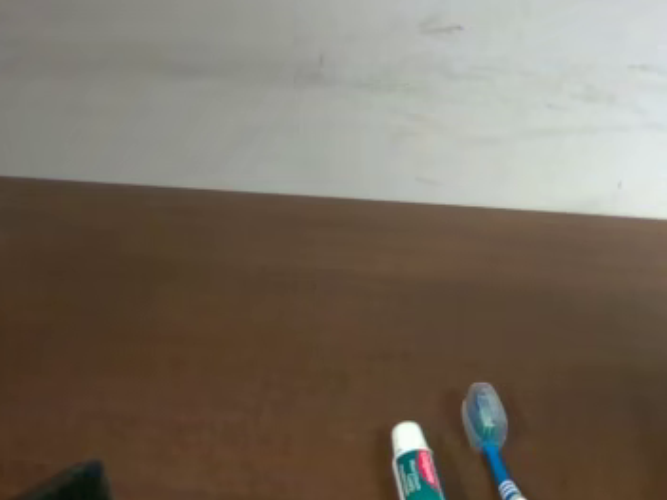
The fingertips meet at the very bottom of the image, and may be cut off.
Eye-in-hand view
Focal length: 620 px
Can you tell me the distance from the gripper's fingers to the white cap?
Roughly 0.220 m.

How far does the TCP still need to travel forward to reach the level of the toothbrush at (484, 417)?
Still 0.191 m.

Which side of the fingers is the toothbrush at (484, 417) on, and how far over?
Approximately 0.037 m right.

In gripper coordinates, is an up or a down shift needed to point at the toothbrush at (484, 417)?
Go down.

